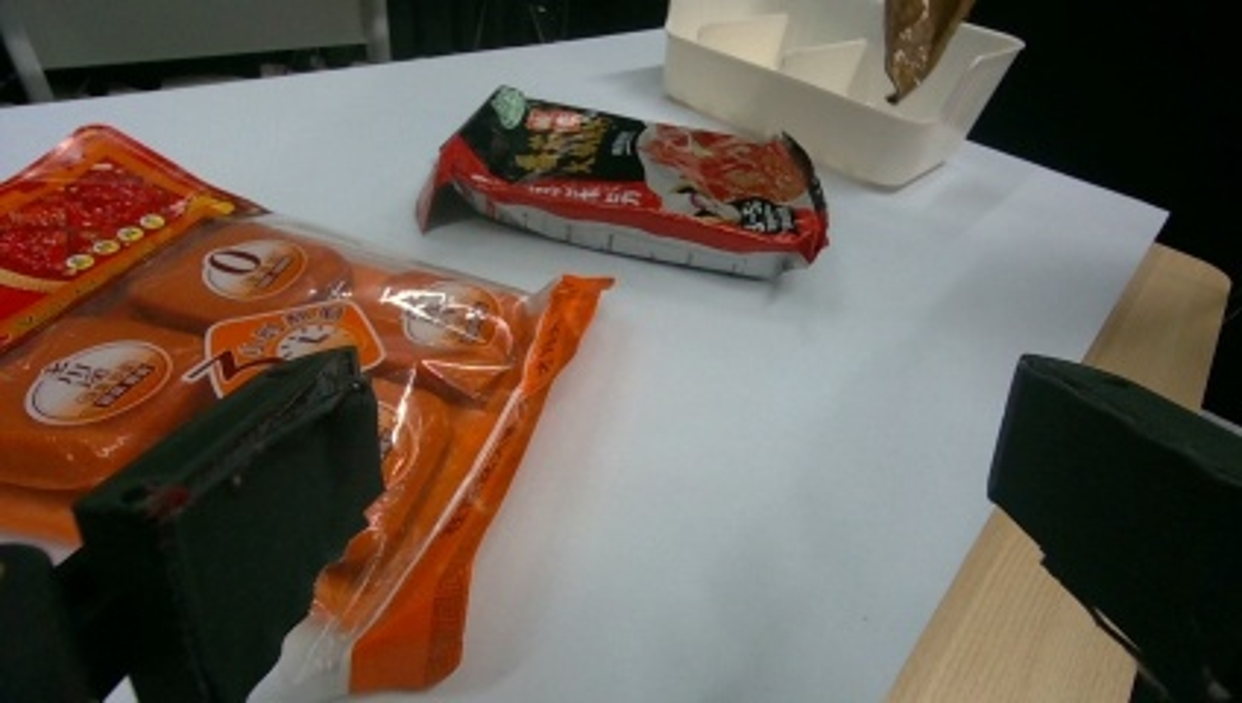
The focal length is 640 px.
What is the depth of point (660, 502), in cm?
20.9
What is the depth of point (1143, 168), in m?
0.532
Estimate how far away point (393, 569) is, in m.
0.162
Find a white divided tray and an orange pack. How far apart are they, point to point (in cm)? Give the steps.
White divided tray: at (815, 95), depth ≈ 42.8 cm
Orange pack: at (174, 288), depth ≈ 22.2 cm
Offset in the image plane ≈ 32.6 cm
Depth offset = 42.8 − 22.2 = 20.6 cm
Total distance = √(offset in the image plane² + depth offset²) = √(32.6² + 20.6²) = 38.6 cm
